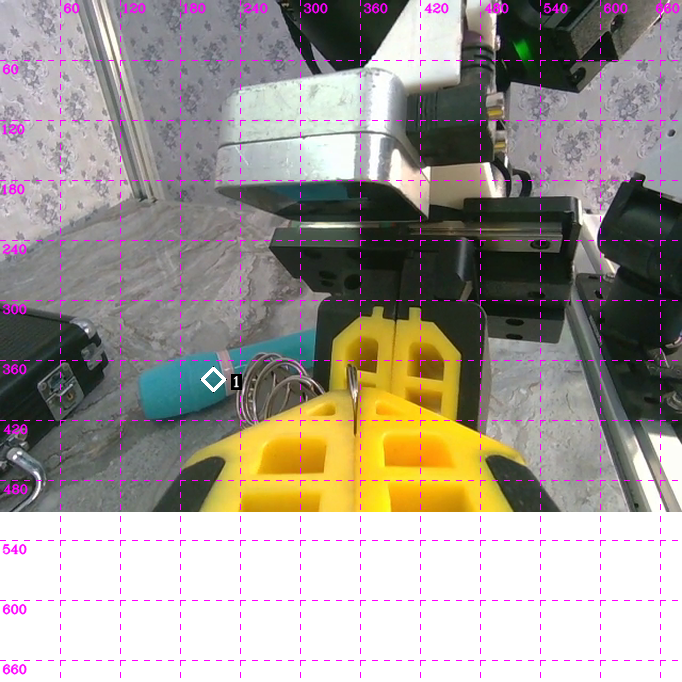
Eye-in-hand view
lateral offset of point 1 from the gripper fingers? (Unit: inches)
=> left by 4.2
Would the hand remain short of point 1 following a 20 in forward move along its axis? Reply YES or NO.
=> NO.
